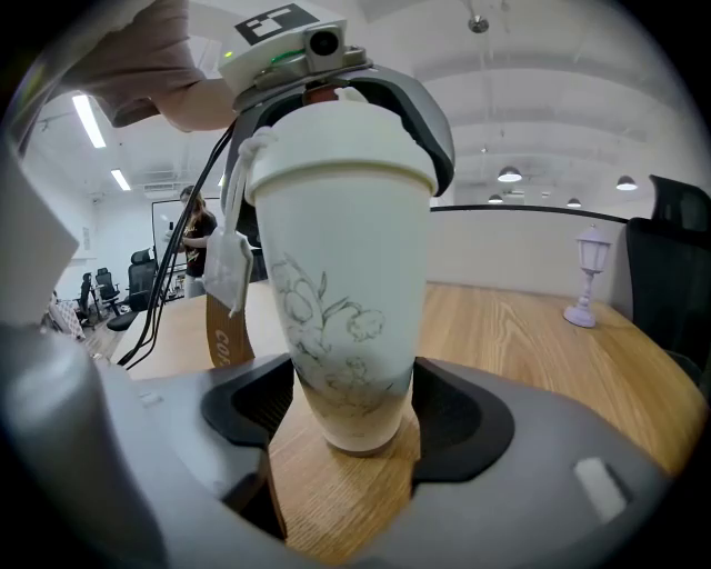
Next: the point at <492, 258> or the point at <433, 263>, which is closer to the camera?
The point at <492, 258>
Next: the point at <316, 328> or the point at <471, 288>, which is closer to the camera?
The point at <316, 328>
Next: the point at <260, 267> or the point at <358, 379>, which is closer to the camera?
The point at <358, 379>
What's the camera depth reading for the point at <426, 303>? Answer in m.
0.370 m
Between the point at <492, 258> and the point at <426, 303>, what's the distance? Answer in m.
0.287 m
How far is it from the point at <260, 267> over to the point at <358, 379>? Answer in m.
1.054 m
